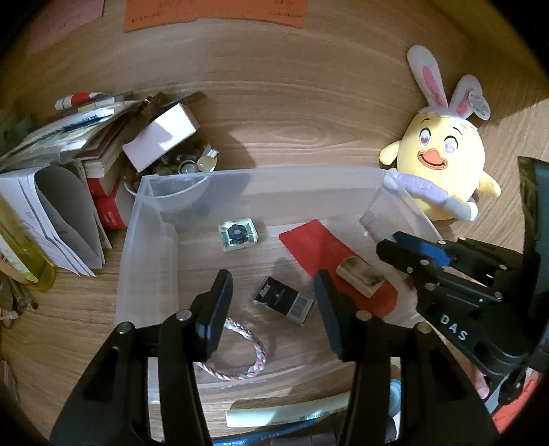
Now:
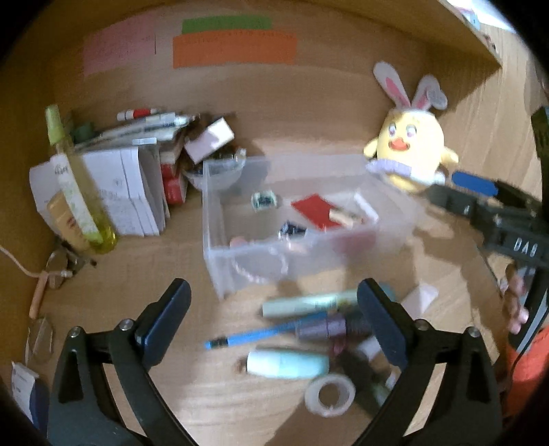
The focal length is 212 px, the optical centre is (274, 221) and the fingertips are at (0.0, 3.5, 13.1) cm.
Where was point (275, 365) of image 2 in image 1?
out of view
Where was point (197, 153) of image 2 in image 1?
[141, 158]
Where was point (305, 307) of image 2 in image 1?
[285, 419]
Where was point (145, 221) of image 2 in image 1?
[73, 260]
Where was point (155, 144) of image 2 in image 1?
[60, 160]
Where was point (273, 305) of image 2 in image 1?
[240, 415]
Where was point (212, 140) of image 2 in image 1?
[162, 139]
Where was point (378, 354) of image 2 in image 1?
out of view
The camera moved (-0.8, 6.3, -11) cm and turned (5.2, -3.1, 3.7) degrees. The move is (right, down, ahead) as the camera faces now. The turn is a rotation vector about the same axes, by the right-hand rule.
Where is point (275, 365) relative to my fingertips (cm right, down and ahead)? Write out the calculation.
Match in image 1: out of view, so can't triangulate
Estimated depth ≈ 15.0 cm
Right of the camera ≈ 0.1 cm
Down from the camera ≈ 12.3 cm
From the fingertips = (right, down, depth) − fingertips = (0.1, 12.3, 15.0) − (0.0, 3.5, 13.1) = (0.1, 8.8, 1.9) cm
Between the fingers? no
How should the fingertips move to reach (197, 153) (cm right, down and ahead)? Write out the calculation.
Match in image 1: (141, 158)
Lens distortion: too large to triangulate
Estimated depth ≈ 28.9 cm
Right of the camera ≈ -11.4 cm
Down from the camera ≈ -10.1 cm
From the fingertips = (right, down, depth) − fingertips = (-11.4, -10.1, 28.9) − (0.0, 3.5, 13.1) = (-11.4, -13.6, 15.8) cm
Between the fingers? no
